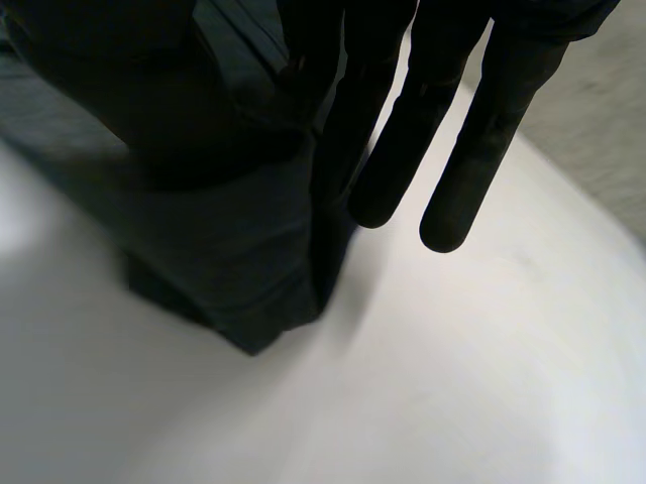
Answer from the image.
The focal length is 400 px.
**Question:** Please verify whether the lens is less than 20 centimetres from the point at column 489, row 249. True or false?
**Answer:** false

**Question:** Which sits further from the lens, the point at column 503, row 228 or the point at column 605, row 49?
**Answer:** The point at column 605, row 49 is the farther one.

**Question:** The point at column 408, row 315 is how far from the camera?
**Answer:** Around 20.9 centimetres.

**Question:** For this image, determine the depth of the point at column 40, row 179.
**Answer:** 14.7 centimetres.

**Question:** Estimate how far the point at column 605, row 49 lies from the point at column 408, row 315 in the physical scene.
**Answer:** Somewhere around 55.4 centimetres.

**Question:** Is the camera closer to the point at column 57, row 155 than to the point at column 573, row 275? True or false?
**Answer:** true

